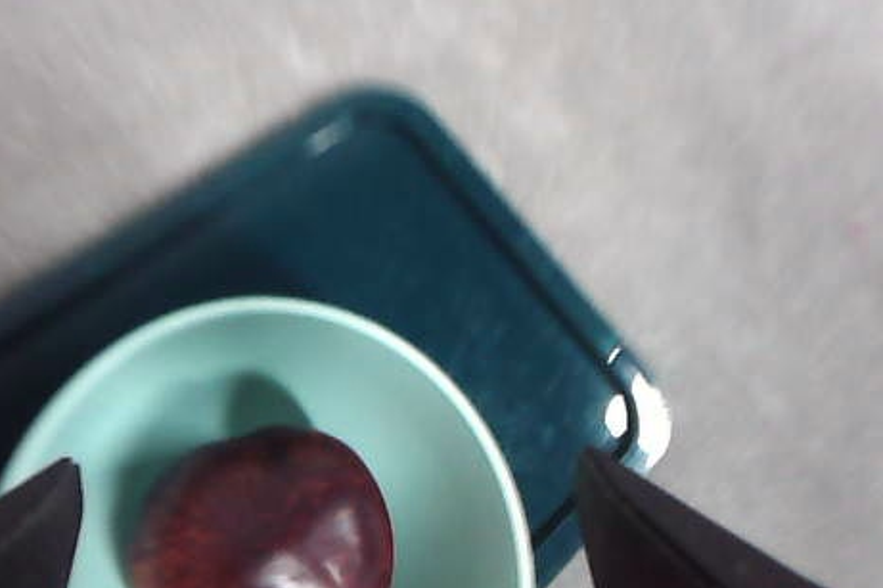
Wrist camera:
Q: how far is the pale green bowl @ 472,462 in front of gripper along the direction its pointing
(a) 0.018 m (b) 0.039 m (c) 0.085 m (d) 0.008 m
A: c
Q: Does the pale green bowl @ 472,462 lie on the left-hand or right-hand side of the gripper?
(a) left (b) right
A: b
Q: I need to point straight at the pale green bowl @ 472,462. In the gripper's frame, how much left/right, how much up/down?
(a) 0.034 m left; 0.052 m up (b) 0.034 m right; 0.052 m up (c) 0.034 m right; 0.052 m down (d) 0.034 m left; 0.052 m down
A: c
